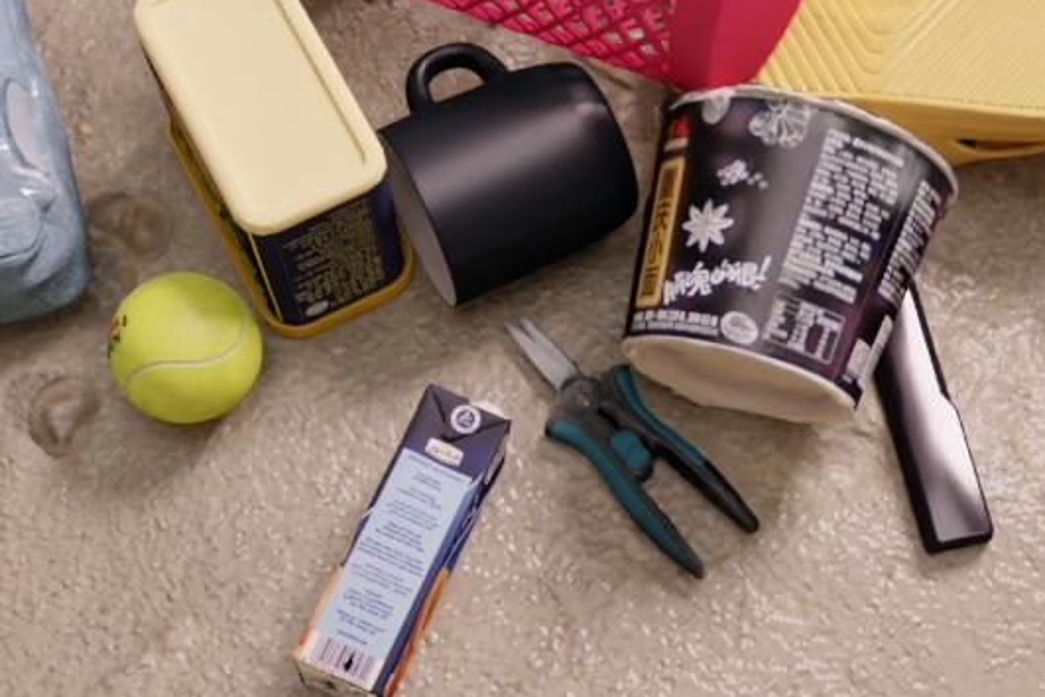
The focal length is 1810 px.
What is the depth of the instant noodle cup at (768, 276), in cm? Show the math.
Endpoints: (819, 97), (757, 414)
Actual size ≈ 13.8 cm
Size in pixels = √((819 − 757)² + (414 − 97)²) = 323 px
Depth = focal length × actual size / size in pixels = 1810 × 13.8 / 323 = 77.3 cm
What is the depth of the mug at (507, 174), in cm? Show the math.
Endpoints: (447, 44), (544, 268)
Actual size ≈ 11.0 cm
Size in pixels = √((544 − 447)² + (268 − 44)²) = 244 px
Depth = focal length × actual size / size in pixels = 1810 × 11.0 / 244 = 81.6 cm
